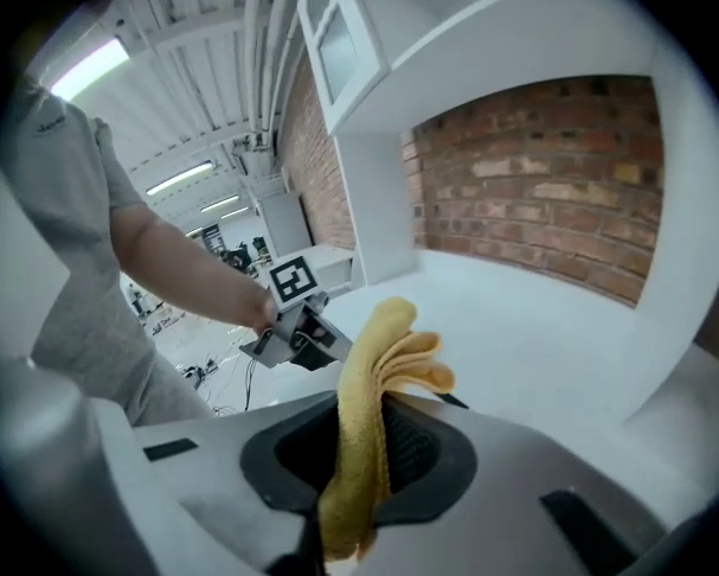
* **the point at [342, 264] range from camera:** 1171 mm
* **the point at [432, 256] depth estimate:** 613 mm
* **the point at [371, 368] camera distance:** 96 mm
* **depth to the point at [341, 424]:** 78 mm
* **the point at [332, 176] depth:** 1249 mm
